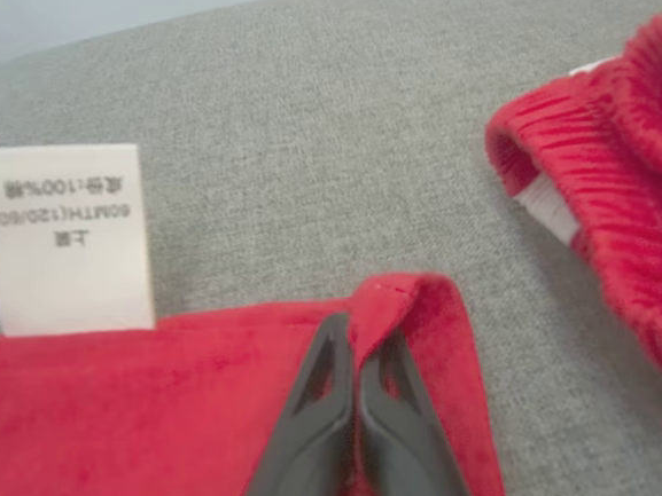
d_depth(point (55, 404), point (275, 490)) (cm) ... 3.4
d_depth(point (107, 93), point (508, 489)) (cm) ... 10.5
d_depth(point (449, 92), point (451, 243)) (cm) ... 4.2
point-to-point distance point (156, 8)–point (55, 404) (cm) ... 35.4
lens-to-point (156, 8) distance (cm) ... 39.8
